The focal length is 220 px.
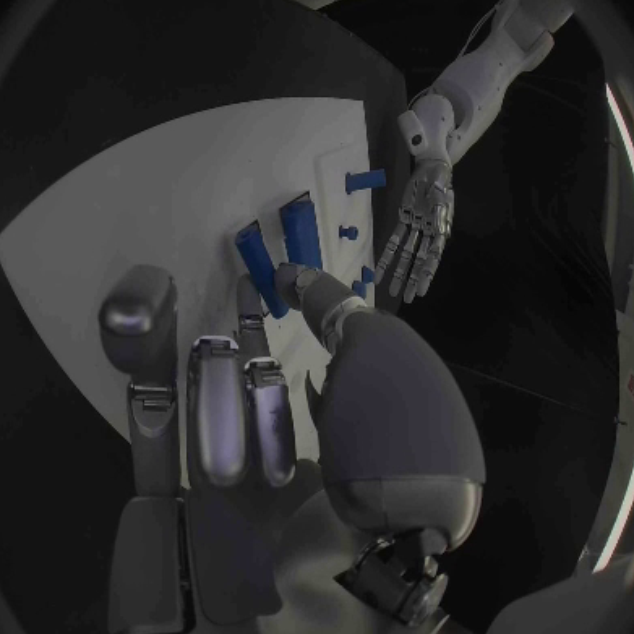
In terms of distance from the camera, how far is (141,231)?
94mm

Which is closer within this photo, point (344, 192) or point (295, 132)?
point (295, 132)

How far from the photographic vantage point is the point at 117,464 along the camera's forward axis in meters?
0.09

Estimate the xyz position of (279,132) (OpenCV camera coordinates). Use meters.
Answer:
(-0.029, -0.129, 0.164)

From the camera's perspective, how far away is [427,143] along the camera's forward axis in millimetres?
291

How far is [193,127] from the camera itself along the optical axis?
0.10 meters

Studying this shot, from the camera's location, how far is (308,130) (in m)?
0.19

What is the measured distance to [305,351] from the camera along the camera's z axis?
26.0 cm

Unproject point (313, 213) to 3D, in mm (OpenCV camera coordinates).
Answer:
(-2, -69, 175)

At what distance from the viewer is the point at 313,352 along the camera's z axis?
0.28m

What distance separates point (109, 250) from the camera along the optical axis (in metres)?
0.08

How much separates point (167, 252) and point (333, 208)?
192 mm

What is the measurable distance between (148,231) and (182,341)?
0.06 metres

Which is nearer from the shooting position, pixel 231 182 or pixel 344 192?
pixel 231 182

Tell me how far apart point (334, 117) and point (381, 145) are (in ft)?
0.63

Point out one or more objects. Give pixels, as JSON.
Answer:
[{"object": "block", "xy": [255, 248]}]

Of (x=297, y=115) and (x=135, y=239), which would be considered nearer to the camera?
(x=135, y=239)
